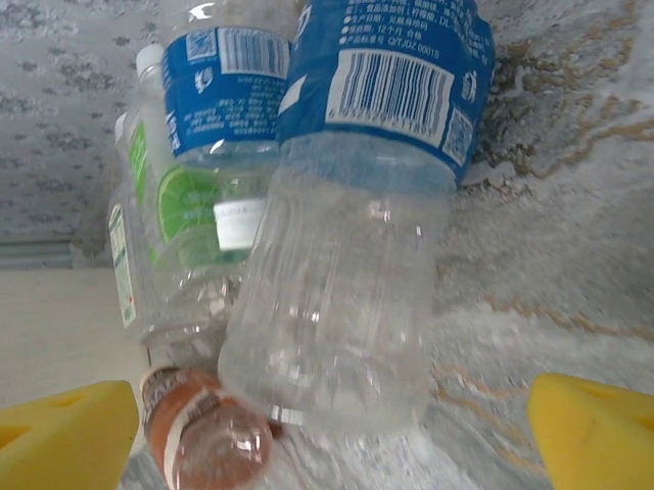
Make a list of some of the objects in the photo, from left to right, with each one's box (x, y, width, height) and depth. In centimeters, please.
clear plastic bottle: [107, 114, 122, 244], 22.7 cm
clear plastic bottle: [126, 44, 109, 261], 19.5 cm
orange plastic bottle: [141, 368, 132, 122], 20.3 cm
clear plastic bottle: [160, 0, 137, 285], 15.5 cm

